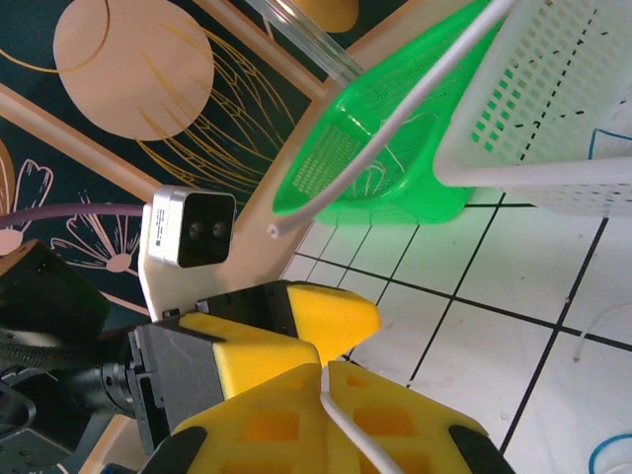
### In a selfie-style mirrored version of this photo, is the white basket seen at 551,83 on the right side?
no

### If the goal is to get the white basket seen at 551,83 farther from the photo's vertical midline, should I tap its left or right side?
left

